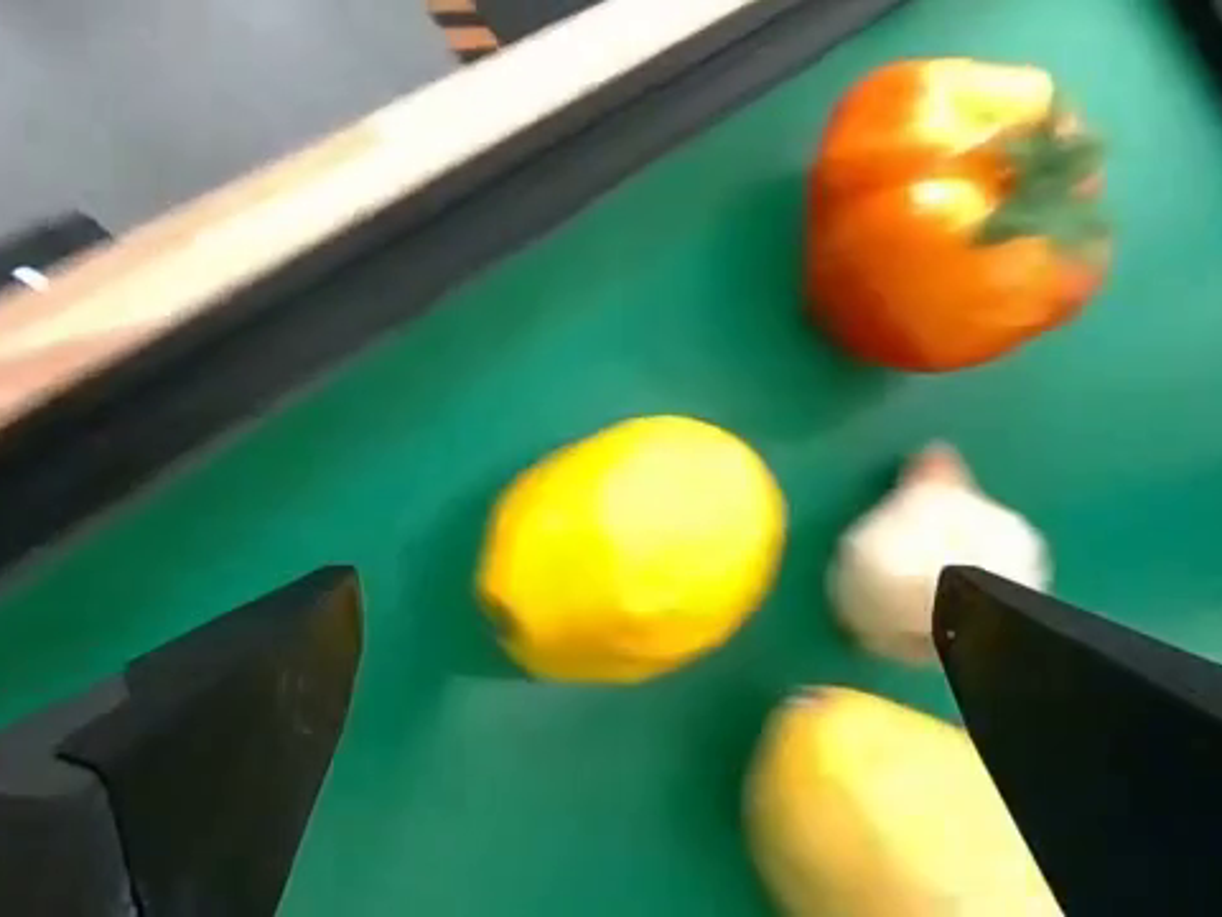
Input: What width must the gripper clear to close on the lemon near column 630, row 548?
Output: 62 mm.
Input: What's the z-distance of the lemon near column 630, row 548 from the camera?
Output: 144 mm.
